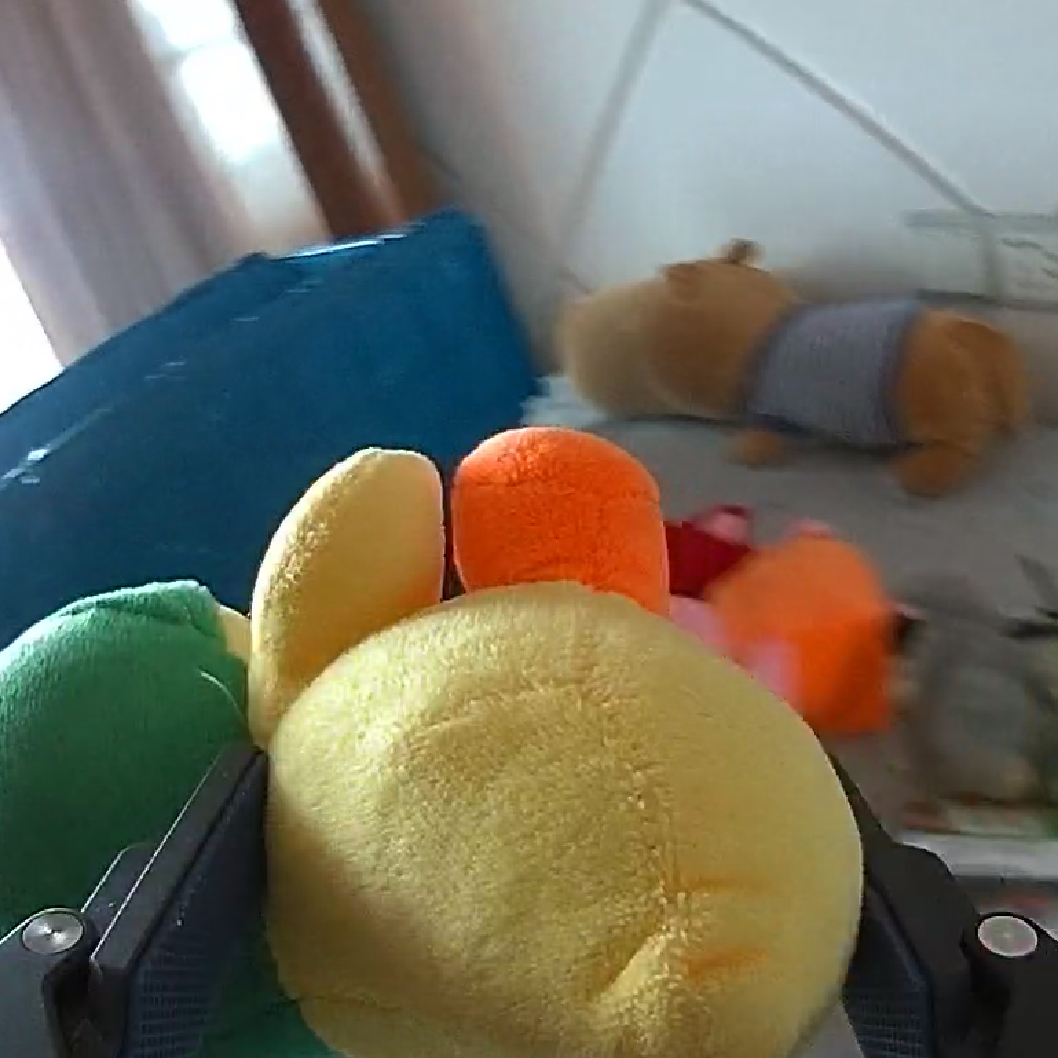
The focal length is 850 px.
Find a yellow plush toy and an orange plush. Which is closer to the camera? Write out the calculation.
Yellow plush toy: at (568, 867), depth ≈ 7.8 cm
Orange plush: at (546, 506), depth ≈ 12.5 cm
Compare the depths: 7.8 < 12.5
Closer to the camera: yellow plush toy
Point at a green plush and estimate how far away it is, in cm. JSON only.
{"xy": [80, 742], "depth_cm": 12.1}
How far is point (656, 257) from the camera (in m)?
0.913
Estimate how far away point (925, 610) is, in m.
0.438
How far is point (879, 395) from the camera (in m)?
0.620
